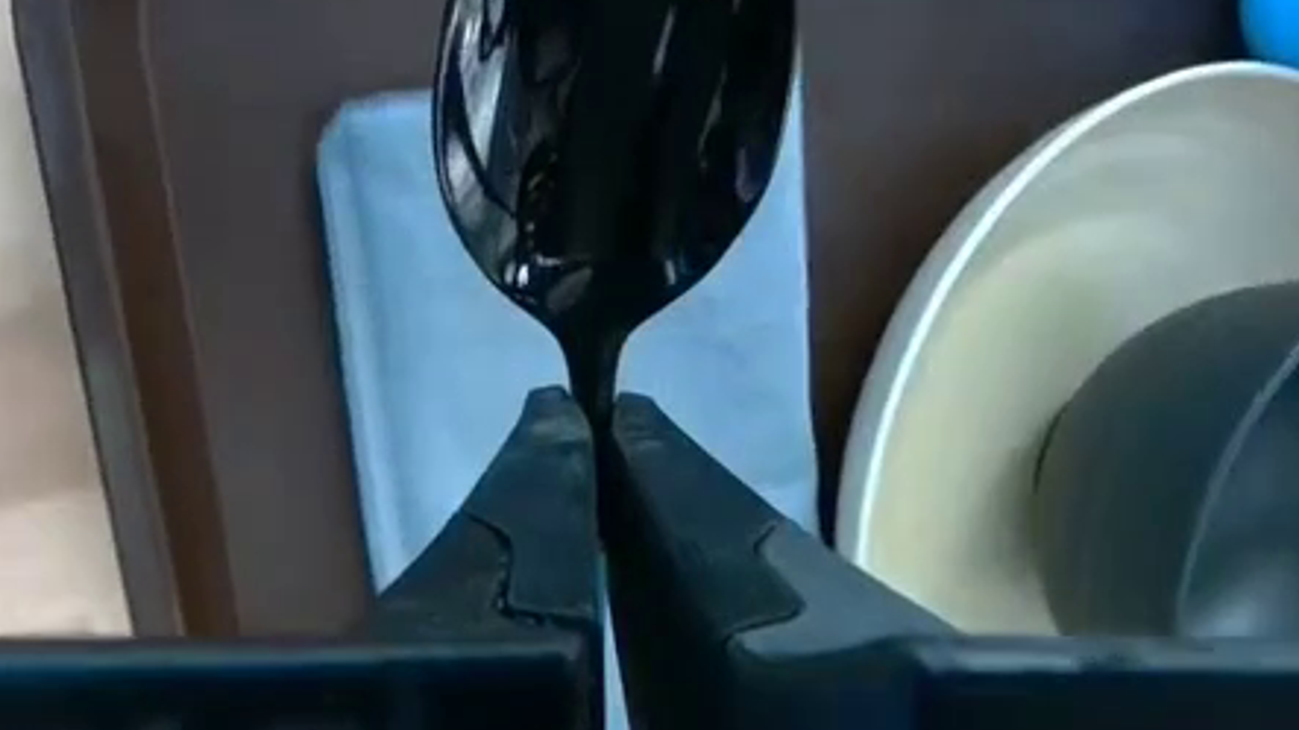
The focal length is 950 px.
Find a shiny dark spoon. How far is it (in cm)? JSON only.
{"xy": [617, 48], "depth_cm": 9.2}
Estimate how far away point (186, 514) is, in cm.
20.8
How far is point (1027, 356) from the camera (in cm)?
29.0
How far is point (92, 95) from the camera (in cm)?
18.0
